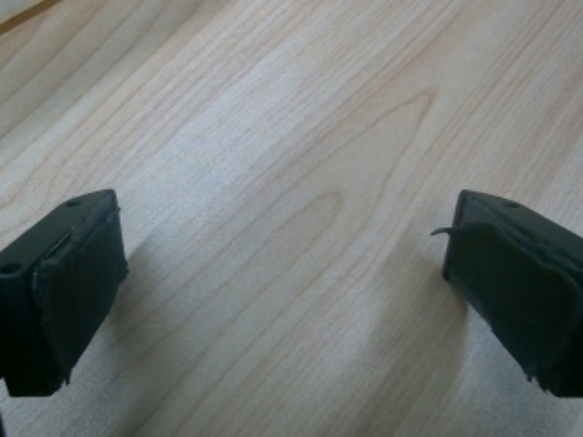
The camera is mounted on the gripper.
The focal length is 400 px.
<question>closer one? point [347, 368] / point [401, 130]</question>
<answer>point [347, 368]</answer>
<question>How far from the camera would you say point [427, 142] is?</question>
<answer>12.1 centimetres</answer>
<question>How far is point [480, 102] from where the picture was taken?</question>
<answer>12.9 centimetres</answer>
<question>How far would I have to move to get from point [401, 130] to point [427, 142] in a straight line?</question>
<answer>0.8 centimetres</answer>
<question>Give an estimate of the distance between point [347, 368] and point [71, 416].</question>
<answer>6.2 centimetres</answer>
